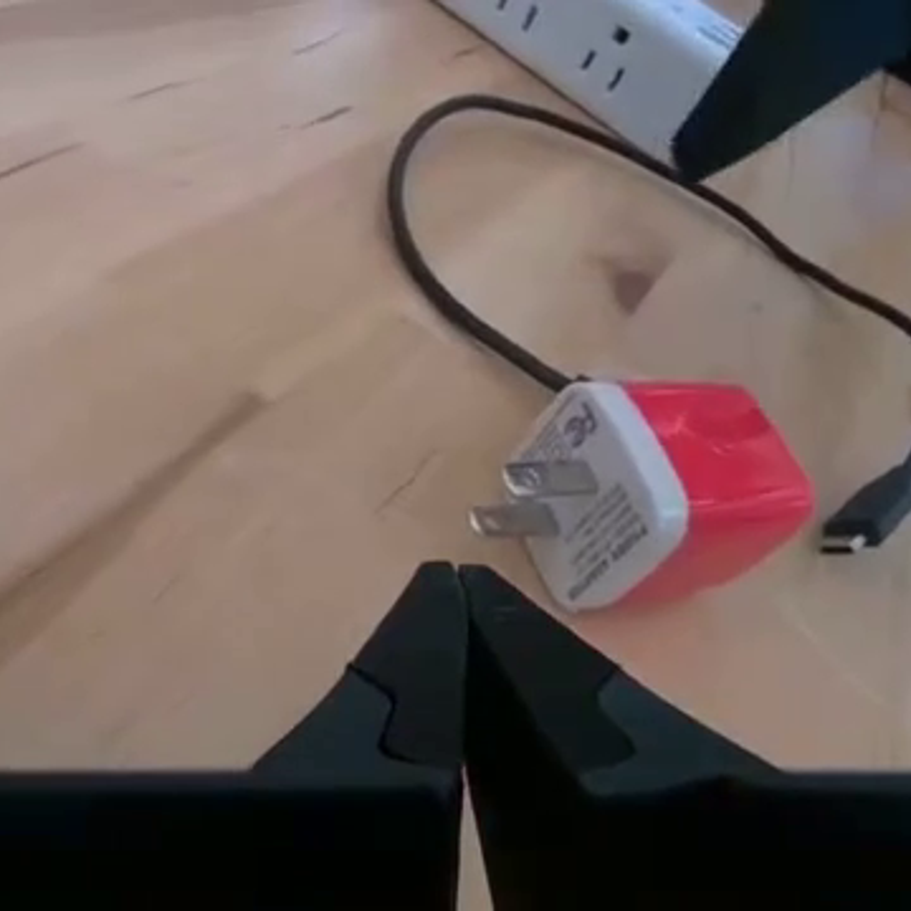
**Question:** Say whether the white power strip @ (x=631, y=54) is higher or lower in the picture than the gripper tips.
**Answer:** The white power strip @ (x=631, y=54) is higher in the picture.

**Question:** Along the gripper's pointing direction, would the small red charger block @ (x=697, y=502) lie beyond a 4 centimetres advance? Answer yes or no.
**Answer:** No

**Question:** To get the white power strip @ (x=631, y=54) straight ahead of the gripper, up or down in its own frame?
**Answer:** For pointing at the white power strip @ (x=631, y=54), the required vertical shift in the gripper's own frame is up.

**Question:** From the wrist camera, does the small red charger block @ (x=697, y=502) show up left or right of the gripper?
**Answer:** Pretty sure it's right.

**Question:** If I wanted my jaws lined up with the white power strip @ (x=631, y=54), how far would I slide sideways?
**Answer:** Should be 7.7 centimetres right.

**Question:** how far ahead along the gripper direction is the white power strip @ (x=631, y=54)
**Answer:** The white power strip @ (x=631, y=54) is 22.2 centimetres ahead.

